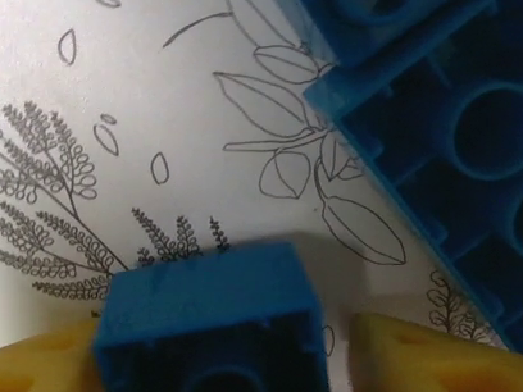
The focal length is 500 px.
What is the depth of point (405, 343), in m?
0.08
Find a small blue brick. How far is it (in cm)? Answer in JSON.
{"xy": [199, 309], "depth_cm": 7.2}
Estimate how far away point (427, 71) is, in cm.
6.5
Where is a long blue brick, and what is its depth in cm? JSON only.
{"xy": [506, 187], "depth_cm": 6.8}
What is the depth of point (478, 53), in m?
0.07
